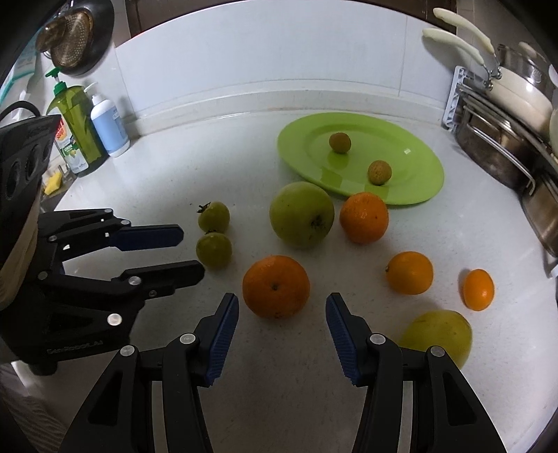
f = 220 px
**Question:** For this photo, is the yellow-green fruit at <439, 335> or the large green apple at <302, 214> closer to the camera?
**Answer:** The yellow-green fruit, by the look of it.

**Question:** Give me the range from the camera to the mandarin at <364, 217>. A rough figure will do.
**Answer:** Looks like 152 mm.

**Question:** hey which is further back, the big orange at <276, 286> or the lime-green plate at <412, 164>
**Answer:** The lime-green plate is the farther one.

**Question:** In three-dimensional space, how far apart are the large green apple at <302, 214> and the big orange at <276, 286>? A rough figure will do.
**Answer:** The distance is about 53 mm.

